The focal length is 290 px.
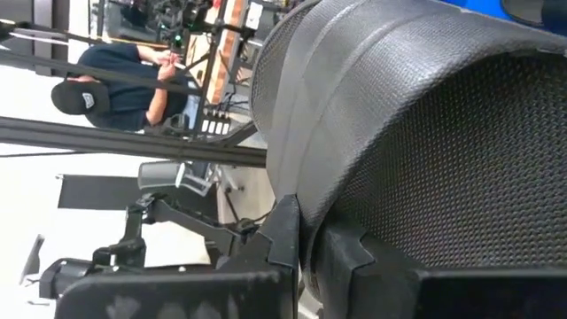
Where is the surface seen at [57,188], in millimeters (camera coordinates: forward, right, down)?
(3013, -2371, 334)

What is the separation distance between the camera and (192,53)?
1699 mm

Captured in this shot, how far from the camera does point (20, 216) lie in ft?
9.29

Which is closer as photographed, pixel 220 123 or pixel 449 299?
pixel 449 299

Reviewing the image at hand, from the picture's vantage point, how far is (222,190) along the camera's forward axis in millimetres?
3494

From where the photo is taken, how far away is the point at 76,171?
3.13 meters

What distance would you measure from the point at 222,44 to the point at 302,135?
4.936 feet

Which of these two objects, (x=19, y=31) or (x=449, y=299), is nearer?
(x=449, y=299)

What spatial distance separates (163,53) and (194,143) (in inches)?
54.51

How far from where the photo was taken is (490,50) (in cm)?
6.7

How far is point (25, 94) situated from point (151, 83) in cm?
280.6

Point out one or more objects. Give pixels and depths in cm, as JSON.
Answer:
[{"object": "dark cap", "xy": [74, 97], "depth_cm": 149.4}]

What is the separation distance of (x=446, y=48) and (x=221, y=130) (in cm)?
174.7

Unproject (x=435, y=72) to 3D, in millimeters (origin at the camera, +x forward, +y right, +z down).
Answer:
(66, 35, -19)

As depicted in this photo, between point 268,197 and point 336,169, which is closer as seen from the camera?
point 336,169

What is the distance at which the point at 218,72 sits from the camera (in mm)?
1532

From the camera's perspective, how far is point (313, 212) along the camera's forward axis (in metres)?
0.09

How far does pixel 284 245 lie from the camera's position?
6.7 centimetres
